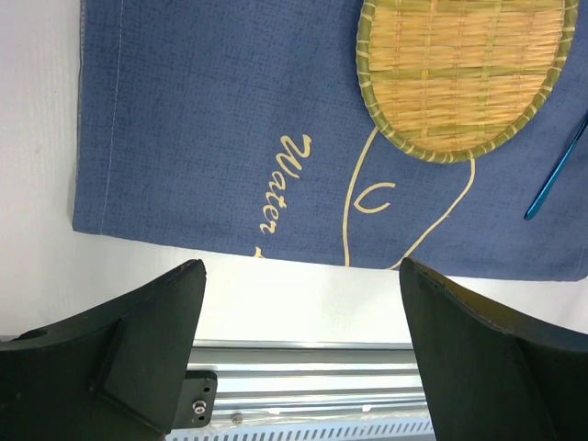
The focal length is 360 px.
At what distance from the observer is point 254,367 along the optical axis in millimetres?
371

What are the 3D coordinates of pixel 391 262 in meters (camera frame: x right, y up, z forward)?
(0.090, -0.040, 0.349)

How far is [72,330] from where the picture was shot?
3.01 inches

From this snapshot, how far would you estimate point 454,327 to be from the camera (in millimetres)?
95

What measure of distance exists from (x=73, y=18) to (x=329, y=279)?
0.276 m

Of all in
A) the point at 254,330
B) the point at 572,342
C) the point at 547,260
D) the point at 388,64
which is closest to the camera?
the point at 572,342

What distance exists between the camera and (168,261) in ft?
0.973

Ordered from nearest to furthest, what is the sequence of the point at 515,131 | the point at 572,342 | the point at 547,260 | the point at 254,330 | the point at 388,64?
the point at 572,342 → the point at 388,64 → the point at 515,131 → the point at 254,330 → the point at 547,260

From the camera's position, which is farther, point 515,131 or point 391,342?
point 391,342

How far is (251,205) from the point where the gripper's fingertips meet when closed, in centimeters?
15.2

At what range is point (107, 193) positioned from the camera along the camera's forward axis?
0.845 feet

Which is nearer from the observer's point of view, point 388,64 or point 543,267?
point 388,64

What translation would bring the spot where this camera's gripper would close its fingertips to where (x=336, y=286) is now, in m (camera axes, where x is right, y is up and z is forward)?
(0.036, -0.044, 0.202)

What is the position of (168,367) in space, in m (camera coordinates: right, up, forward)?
(-0.040, -0.045, 0.110)

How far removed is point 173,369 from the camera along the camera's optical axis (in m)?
0.114

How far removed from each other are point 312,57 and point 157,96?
112 millimetres

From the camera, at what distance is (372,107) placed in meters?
0.261

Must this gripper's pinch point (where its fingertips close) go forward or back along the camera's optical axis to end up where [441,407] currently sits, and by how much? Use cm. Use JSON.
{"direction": "back", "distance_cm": 4.4}

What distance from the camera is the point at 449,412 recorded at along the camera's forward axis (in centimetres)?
9.9

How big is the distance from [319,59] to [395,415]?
435 millimetres

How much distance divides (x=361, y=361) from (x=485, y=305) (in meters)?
0.344

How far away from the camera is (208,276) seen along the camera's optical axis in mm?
311

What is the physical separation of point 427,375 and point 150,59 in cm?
23.6

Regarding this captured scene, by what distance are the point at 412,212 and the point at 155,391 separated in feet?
0.917

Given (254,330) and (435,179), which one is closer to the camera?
(435,179)

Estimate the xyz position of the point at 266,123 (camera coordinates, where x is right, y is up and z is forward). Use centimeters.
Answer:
(-2.4, 7.3, 26.8)

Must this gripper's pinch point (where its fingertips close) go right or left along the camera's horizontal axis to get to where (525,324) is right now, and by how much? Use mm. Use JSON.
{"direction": "right", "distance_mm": 50}
